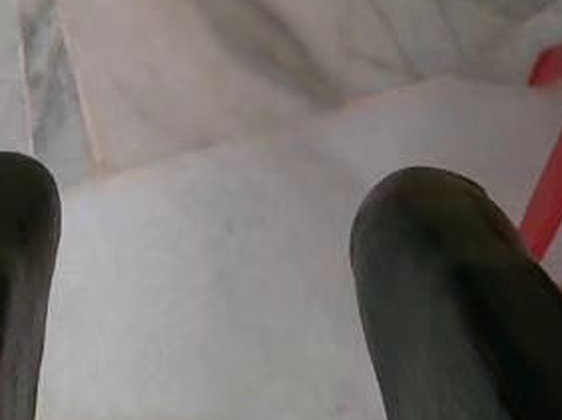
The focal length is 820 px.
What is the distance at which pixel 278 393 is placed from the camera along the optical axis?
67.3 cm

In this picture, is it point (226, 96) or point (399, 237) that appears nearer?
point (399, 237)

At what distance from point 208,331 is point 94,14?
0.301 m

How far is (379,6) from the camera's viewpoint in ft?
2.502

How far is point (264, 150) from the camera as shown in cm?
71.8

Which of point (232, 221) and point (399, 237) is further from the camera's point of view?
point (232, 221)

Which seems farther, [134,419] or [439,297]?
[134,419]

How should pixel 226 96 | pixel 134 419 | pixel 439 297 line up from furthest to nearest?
pixel 226 96 → pixel 134 419 → pixel 439 297

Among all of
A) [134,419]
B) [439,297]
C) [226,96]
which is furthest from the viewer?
[226,96]

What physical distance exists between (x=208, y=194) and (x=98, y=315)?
139 mm

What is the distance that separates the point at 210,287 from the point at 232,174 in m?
0.101

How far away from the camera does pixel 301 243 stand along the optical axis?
2.310ft

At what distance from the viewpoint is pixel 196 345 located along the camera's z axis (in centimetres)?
67.0

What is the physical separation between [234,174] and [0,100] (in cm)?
21.6

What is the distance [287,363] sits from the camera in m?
0.679

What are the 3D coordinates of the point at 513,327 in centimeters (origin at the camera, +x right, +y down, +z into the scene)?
(1.9, 1.0, 7.3)

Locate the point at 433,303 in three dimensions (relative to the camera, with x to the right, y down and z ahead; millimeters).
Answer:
(15, 9, 83)

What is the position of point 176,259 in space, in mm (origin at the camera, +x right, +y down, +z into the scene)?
(-89, 43, 683)

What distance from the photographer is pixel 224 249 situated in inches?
27.24

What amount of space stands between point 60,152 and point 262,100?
18.4 centimetres

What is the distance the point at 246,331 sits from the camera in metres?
0.679

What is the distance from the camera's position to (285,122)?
0.726 meters

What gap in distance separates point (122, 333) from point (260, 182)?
17.5 centimetres
